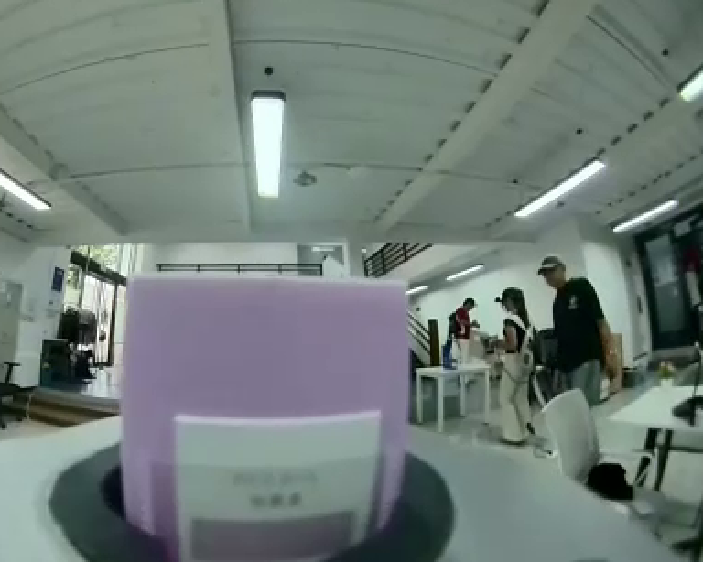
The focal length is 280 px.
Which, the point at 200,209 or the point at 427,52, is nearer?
the point at 427,52

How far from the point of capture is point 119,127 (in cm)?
149.5

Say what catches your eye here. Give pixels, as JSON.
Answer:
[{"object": "folder", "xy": [264, 354]}]

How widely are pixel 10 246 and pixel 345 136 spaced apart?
15.801 ft

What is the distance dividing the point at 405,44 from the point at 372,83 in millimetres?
360

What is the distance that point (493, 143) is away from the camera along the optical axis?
2.592 m

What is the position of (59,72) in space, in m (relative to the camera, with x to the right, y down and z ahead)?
(-1.747, -1.412, 0.831)

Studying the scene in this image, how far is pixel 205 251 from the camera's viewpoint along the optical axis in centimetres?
419.3

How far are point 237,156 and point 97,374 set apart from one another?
5092mm

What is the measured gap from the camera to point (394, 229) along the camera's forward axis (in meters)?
4.212

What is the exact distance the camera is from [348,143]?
239.7cm

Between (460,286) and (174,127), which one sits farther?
(460,286)

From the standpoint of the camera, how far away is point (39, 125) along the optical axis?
108.8cm

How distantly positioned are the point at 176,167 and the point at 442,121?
2490 mm

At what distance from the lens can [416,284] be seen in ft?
19.606

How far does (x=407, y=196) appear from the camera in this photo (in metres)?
3.342

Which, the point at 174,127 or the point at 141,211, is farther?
the point at 141,211

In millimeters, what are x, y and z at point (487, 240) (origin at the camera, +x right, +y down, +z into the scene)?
(2256, -629, 4614)
